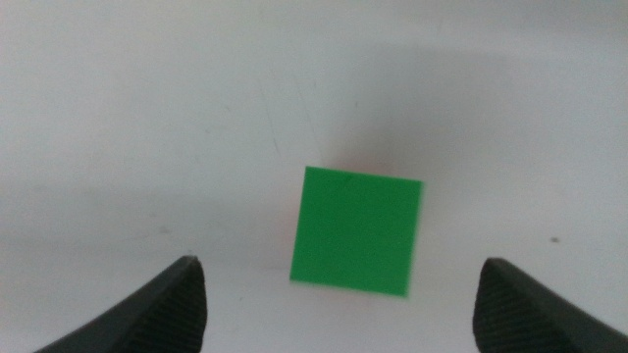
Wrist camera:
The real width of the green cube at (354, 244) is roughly 1.7 inches.
